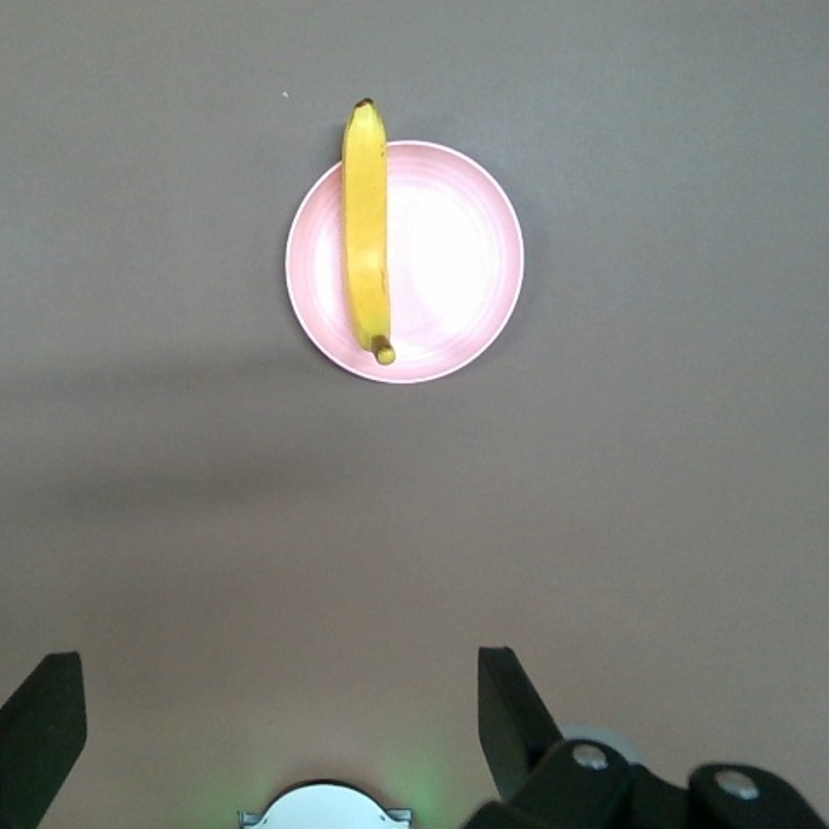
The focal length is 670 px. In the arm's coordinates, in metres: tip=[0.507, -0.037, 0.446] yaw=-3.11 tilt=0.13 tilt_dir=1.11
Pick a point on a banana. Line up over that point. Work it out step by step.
Banana: at (365, 133)
Going straight down, the gripper lands at: (338, 371)
Error right in the picture ≈ 0.022 m
Error up in the picture ≈ 0.187 m
Picture right, in the arm's axes = (cos(yaw), sin(yaw)) = (cos(-3.11), sin(-3.11)) = (-1.000, -0.032)
Picture up, in the arm's axes = (-sin(yaw), cos(yaw)) = (0.032, -1.000)
Move = error right × picture right + error up × picture up = 0.022 × (-1.000, -0.032) + 0.187 × (0.032, -1.000) = (-0.016, -0.188) m
Goal = tip + move = (0.507, -0.037) + (-0.016, -0.188) = (0.491, -0.225) m
Length of the move = √((-0.016)² + (-0.188)²) = 0.189 m
Already lined up (within 0.02 m)? 0.189 ≥ 0.02, so no
